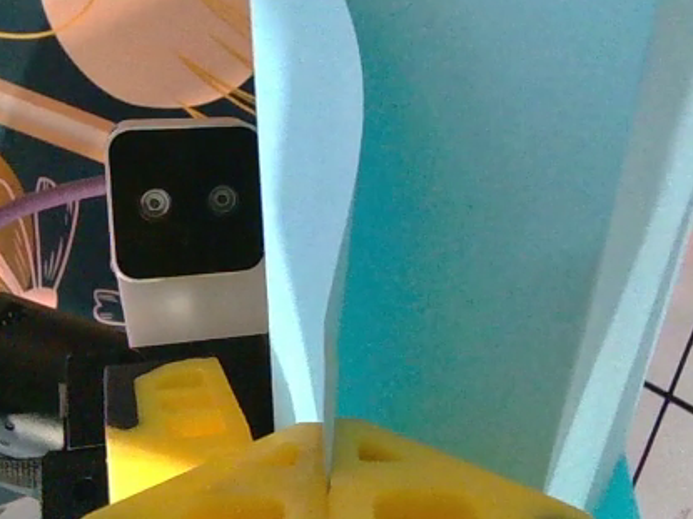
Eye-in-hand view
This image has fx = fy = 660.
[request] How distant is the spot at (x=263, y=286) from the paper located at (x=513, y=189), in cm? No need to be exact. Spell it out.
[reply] Nine centimetres
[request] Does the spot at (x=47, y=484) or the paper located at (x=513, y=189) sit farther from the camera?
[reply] The spot at (x=47, y=484)
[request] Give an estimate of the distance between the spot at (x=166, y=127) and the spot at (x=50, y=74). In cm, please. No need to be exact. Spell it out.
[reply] Fifty-four centimetres
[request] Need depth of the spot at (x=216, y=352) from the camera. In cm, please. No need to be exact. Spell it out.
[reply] Eighteen centimetres
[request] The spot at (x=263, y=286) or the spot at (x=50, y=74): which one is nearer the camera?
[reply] The spot at (x=263, y=286)
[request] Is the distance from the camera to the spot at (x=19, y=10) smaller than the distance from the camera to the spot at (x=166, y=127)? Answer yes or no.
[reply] No
